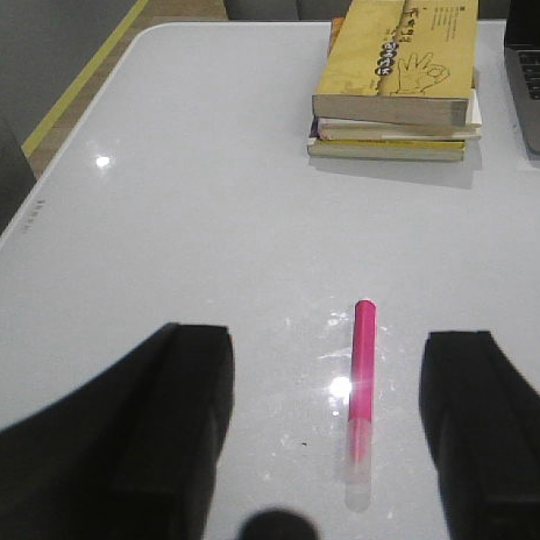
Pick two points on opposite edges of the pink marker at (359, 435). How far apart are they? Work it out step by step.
Physical span ~ 14.0 cm
Edges: (357, 510), (364, 299)
Apparent span = sqrt((364 - 357)**2 + (510 - 299)**2) = 211 px
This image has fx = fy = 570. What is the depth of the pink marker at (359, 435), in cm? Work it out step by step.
Depth = focal length * physical span / apparent span = 570 * 14.0 / 211 = 37.8 cm
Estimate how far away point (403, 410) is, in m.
0.38
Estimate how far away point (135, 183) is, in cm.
55.5
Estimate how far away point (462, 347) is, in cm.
10.5
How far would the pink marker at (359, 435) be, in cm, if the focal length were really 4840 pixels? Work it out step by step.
Depth = focal length * physical span / apparent span = 4840 * 14.0 / 211 = 321.1 cm
